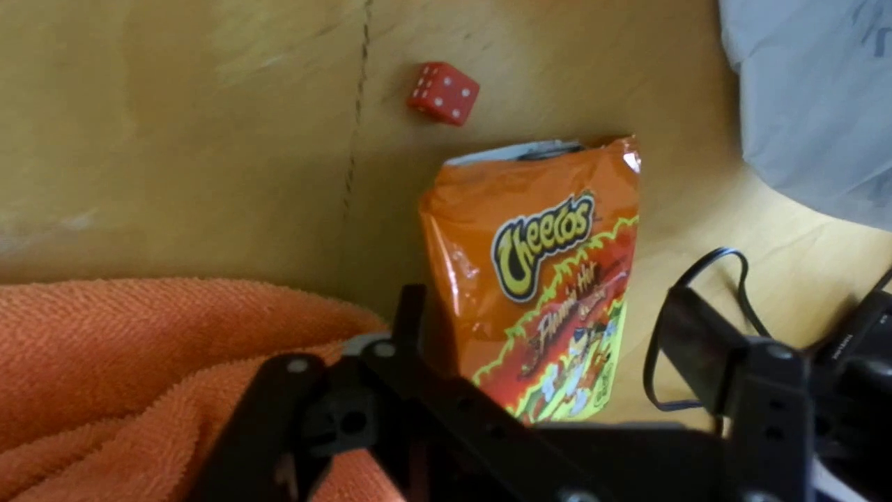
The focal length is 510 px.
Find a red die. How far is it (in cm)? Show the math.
Pixel: (444, 94)
Opposite edges: (416, 82), (473, 105)
Size in the image = √((473 - 416)² + (105 - 82)²) = 61 px
Actual size ≈ 1.9 cm
Depth = focal length · actual size / size in the image = 510 · 1.9 / 61 = 15.9 cm
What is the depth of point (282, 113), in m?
0.151
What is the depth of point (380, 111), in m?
0.164
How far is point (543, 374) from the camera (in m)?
0.174
